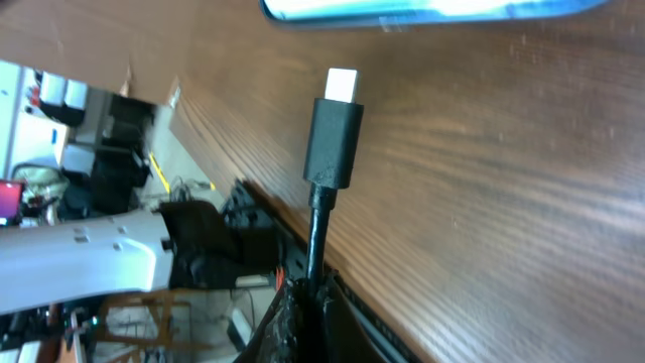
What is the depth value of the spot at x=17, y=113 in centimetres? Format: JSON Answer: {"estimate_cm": 330.4}
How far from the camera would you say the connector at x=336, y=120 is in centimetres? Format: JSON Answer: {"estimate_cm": 8.0}
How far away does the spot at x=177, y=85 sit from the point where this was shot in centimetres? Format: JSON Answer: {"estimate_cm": 83.3}
